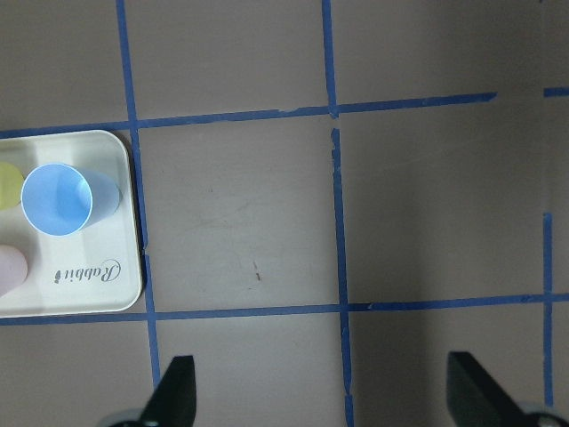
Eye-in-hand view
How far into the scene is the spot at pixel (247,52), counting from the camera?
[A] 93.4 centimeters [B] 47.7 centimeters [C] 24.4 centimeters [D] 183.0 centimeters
[B] 47.7 centimeters
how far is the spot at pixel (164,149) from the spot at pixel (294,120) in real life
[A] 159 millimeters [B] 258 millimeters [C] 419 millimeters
[A] 159 millimeters
